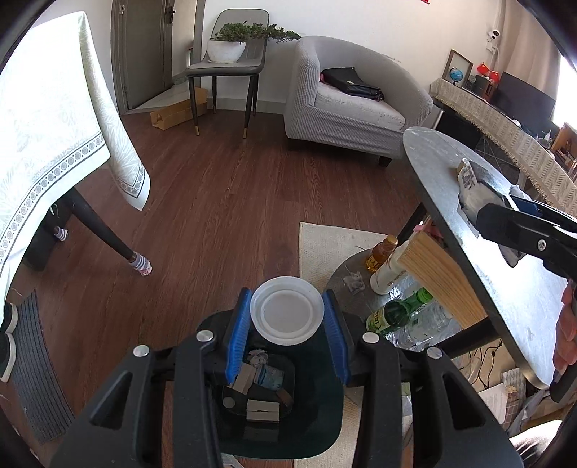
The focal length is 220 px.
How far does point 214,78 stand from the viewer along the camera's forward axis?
1152 mm

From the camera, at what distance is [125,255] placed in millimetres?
498

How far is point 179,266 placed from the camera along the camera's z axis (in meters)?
0.643

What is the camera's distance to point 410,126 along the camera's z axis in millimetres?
902

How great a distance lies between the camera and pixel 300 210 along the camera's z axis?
866 mm

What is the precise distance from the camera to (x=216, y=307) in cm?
58.5

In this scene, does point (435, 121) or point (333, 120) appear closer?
point (333, 120)

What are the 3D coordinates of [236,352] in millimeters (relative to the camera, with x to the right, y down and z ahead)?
(-19, 44, 77)

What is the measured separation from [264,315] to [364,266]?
0.515 metres

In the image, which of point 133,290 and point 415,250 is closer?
point 415,250

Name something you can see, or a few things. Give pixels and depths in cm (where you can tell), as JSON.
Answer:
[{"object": "wooden board", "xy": [440, 269], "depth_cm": 26.8}, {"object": "cloth-covered table", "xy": [54, 119]}, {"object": "dark green trash bin", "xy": [314, 403], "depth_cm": 33.6}, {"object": "grey armchair", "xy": [353, 104], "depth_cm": 85.3}, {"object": "plant", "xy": [227, 50]}, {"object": "white plastic lid", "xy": [287, 311], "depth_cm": 12.0}]

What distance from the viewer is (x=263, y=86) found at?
129.2cm

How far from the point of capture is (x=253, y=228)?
0.780m

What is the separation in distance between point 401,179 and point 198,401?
4.586 ft

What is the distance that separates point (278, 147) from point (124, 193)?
3.112 feet

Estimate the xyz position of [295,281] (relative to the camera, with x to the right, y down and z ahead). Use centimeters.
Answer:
(0.5, 2.5, 12.8)

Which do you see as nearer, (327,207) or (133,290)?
(133,290)

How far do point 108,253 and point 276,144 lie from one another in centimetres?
100.5
